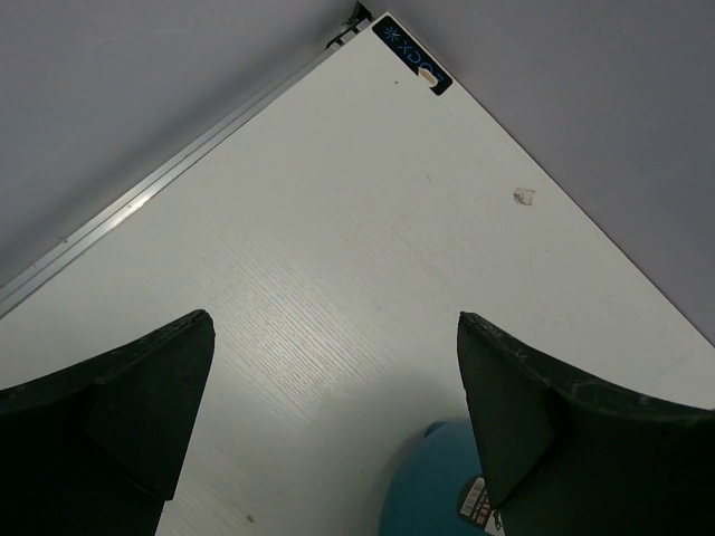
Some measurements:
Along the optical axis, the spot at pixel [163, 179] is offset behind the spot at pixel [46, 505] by 0.341 metres.
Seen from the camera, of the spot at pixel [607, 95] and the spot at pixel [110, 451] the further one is the spot at pixel [607, 95].
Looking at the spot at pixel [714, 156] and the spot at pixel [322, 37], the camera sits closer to the spot at pixel [714, 156].
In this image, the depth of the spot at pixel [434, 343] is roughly 0.441 metres.
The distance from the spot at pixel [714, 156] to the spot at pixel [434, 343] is 0.314 metres.
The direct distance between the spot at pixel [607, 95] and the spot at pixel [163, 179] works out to 0.438 metres.
